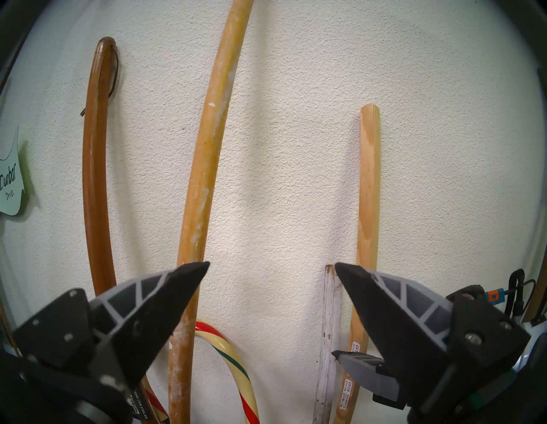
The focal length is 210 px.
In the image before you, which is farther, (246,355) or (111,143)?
(246,355)

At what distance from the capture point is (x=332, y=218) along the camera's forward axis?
29.7 cm

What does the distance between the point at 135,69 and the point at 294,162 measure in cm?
26.8

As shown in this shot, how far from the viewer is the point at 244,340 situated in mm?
334

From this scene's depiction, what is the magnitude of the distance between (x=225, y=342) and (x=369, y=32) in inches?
19.93

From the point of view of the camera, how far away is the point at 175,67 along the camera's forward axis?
25.8cm

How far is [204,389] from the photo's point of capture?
36.0 centimetres

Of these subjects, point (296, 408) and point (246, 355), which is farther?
point (296, 408)

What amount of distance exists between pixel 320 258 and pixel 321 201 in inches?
3.40

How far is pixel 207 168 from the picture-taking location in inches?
7.33

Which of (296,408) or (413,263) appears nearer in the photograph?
(413,263)

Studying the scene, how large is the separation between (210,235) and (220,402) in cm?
37.0

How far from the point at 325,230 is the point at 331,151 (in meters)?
0.112

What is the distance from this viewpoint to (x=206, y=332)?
11.97 inches

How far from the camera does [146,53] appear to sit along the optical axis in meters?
0.253

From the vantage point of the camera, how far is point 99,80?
227mm

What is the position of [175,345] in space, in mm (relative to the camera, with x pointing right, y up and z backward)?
(-90, -126, -177)

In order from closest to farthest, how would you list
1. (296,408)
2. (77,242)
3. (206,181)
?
1. (206,181)
2. (77,242)
3. (296,408)

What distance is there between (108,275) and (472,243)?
573 millimetres

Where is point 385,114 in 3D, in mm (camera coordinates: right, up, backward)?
(158, 135, -271)

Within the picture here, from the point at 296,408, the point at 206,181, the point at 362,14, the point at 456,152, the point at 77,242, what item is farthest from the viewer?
the point at 296,408

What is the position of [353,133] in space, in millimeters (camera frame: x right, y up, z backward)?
(112, 107, -276)

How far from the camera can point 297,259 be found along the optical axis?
0.308 m
